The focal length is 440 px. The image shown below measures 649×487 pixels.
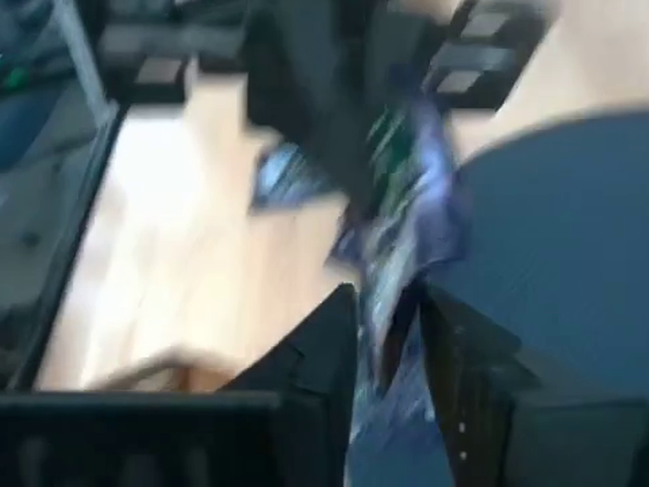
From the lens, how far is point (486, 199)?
31.6 cm

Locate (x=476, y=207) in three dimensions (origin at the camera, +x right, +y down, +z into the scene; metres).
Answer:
(0.111, -0.026, 0.315)

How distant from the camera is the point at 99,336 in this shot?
0.38 meters

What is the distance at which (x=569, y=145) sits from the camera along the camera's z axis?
314 mm

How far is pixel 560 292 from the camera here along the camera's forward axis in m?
0.27

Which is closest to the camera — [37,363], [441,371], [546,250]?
[441,371]

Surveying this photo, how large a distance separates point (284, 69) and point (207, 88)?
38.1 cm

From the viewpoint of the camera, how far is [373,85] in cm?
15.3

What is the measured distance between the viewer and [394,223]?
117 mm

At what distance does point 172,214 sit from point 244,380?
0.38 meters

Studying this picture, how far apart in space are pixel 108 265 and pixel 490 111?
354mm

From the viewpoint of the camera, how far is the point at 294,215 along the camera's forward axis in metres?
0.37

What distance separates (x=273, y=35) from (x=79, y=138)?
485mm

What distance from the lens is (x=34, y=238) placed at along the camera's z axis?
0.47 metres

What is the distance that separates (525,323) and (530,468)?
23.4 centimetres

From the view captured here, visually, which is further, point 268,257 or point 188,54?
point 268,257

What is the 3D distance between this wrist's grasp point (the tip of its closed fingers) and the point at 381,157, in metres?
0.05

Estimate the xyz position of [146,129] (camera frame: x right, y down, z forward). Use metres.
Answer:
(-0.200, -0.129, 0.503)

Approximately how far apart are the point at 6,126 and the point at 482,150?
2.180ft

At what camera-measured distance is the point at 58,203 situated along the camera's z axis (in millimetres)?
488

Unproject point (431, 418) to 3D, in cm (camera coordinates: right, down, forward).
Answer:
(6.4, 10.4, 25.7)

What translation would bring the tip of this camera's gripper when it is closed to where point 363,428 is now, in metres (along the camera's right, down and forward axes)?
(0.008, 0.094, 0.158)

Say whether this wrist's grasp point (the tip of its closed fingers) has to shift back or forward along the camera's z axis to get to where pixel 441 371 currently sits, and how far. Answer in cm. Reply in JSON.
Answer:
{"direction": "back", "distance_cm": 2.2}

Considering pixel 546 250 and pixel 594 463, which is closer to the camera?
pixel 594 463

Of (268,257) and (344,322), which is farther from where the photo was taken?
(268,257)

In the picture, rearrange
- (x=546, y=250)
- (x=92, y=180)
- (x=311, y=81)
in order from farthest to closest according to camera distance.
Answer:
1. (x=92, y=180)
2. (x=546, y=250)
3. (x=311, y=81)

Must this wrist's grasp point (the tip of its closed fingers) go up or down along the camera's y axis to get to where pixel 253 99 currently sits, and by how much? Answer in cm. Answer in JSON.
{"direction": "up", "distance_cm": 7.5}
